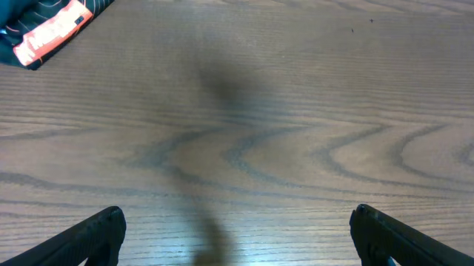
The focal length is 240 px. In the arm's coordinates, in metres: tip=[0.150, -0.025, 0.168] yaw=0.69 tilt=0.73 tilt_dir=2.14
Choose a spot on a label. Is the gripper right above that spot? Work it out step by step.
Label: at (43, 39)
Where the gripper would land: (219, 205)
Gap right in the picture ≈ -0.211 m
Gap up in the picture ≈ 0.182 m
Picture right, in the arm's axes = (cos(yaw), sin(yaw)) = (cos(0.69), sin(0.69)) = (0.771, 0.637)
Picture up, in the arm's axes = (-sin(yaw), cos(yaw)) = (-0.637, 0.771)
Move = gap right × picture right + gap up × picture up = -0.211 × (0.771, 0.637) + 0.182 × (-0.637, 0.771) = (-0.279, 0.006) m
Goal = tip + move = (0.150, -0.025) + (-0.279, 0.006) = (-0.129, -0.019) m
Distance to move = √((-0.279)² + 0.006²) = 0.279 m
Lined up (within 0.02 m)? 0.279 ≥ 0.02, so no
